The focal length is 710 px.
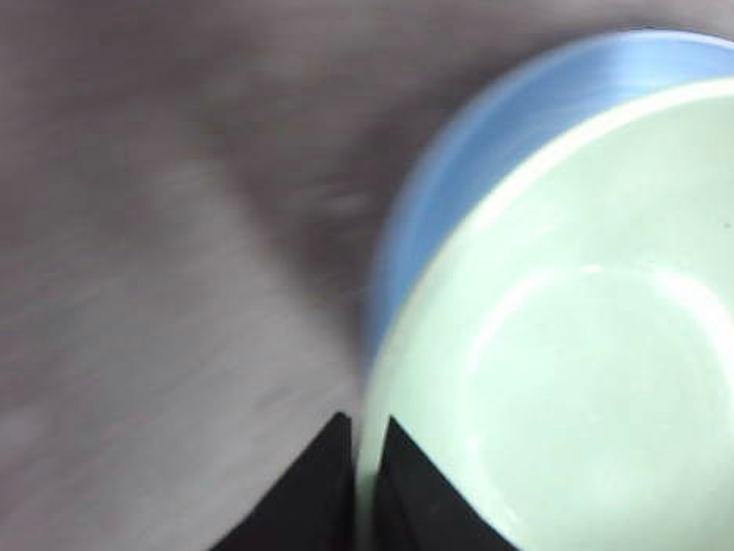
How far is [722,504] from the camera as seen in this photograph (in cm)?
16.9

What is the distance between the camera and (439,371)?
0.505 feet

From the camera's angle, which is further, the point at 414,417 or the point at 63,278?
the point at 63,278

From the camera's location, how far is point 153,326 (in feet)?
0.777

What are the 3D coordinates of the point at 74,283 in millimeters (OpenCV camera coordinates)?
(-95, 3, 233)

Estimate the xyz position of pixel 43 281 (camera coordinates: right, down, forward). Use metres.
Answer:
(-0.104, 0.002, 0.232)

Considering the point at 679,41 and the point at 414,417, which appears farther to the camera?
the point at 679,41

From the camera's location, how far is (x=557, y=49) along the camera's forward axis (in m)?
0.263

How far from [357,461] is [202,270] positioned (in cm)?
14.8

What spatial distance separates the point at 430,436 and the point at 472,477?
1.7 centimetres

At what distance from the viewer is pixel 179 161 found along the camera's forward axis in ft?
0.786

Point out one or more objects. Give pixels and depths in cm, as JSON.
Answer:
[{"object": "plate", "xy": [510, 136], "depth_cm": 24.4}, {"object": "bowl", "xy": [621, 387], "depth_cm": 16.8}]

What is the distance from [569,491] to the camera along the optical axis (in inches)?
6.55

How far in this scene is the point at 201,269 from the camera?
240 millimetres

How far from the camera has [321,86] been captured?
9.77 inches

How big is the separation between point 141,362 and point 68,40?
10.9 cm

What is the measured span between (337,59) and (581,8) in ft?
0.309
